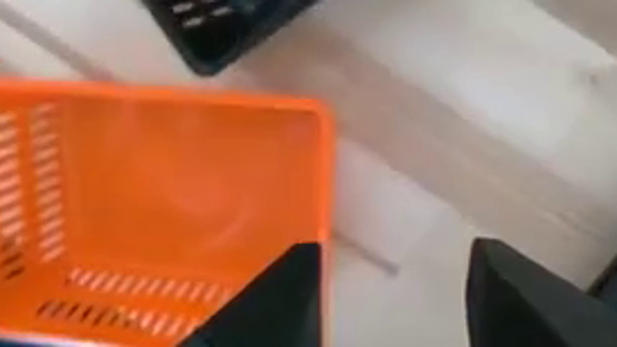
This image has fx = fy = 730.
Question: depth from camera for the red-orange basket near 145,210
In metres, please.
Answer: 0.35 m

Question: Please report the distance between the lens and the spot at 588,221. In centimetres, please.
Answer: 31 cm

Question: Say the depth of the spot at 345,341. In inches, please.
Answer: 14 in

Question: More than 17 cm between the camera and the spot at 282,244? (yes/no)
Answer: Yes

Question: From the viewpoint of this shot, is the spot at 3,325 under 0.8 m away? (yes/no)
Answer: Yes

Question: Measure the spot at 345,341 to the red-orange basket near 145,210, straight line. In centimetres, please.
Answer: 12 cm

